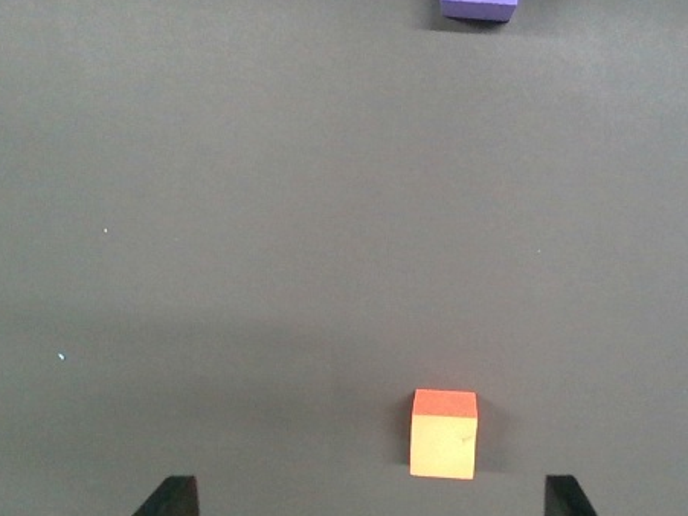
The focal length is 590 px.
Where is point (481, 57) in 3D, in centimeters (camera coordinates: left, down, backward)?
(-12.4, -18.0, -53.0)

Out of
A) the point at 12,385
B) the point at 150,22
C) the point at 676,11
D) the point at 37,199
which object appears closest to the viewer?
the point at 676,11

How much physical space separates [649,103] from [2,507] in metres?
0.821

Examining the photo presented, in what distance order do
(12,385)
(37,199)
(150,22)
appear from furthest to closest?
(12,385) > (37,199) > (150,22)

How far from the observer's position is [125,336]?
641 millimetres

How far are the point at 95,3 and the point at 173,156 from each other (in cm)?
15.4

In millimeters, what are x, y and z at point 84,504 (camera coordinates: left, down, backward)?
(296, 283, -689)

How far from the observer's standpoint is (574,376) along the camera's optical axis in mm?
565

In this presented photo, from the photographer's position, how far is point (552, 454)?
0.583 metres

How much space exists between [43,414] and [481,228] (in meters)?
0.520

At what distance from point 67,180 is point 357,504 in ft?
1.480

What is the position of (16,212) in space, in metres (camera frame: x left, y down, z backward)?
(0.334, -0.045, -0.638)

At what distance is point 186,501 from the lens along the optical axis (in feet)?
0.477

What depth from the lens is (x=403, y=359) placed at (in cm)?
59.3

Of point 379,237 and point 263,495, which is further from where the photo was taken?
point 263,495

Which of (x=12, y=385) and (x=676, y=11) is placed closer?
(x=676, y=11)

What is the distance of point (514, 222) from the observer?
0.550 metres

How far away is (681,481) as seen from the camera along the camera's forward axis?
0.563m

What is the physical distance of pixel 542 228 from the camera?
547 millimetres

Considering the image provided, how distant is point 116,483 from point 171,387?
14.1 cm

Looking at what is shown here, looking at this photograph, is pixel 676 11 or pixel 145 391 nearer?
pixel 676 11

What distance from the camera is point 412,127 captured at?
1.810 feet

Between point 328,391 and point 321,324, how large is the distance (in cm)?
7.3
